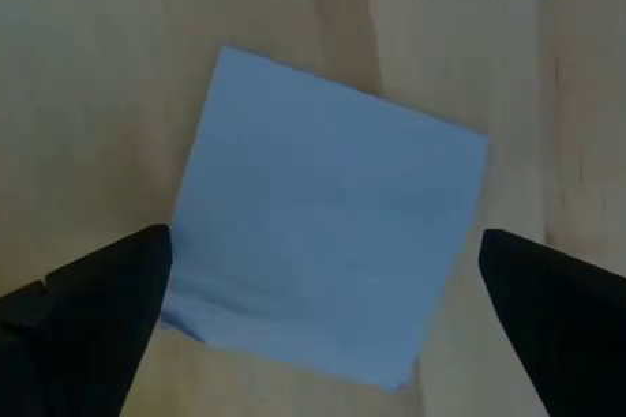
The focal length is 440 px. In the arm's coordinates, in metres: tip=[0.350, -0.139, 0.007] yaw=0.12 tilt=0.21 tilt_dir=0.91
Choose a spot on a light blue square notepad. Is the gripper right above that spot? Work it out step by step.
Light blue square notepad: at (322, 260)
Going straight down, the gripper lands at: (324, 236)
Error right in the picture ≈ -0.001 m
Error up in the picture ≈ -0.007 m
Picture right, in the arm's axes = (cos(yaw), sin(yaw)) = (cos(0.12), sin(0.12)) = (0.993, 0.120)
Picture up, in the arm's axes = (-sin(yaw), cos(yaw)) = (-0.120, 0.993)
Move = error right × picture right + error up × picture up = -0.001 × (0.993, 0.120) + (-0.007) × (-0.120, 0.993) = (0.000, -0.007) m
Goal = tip + move = (0.350, -0.139) + (0.000, -0.007) = (0.350, -0.146) m
Distance to move = √(0.000² + (-0.007)²) = 0.007 m
Lined up (within 0.02 m)? 0.007 < 0.02, so yes
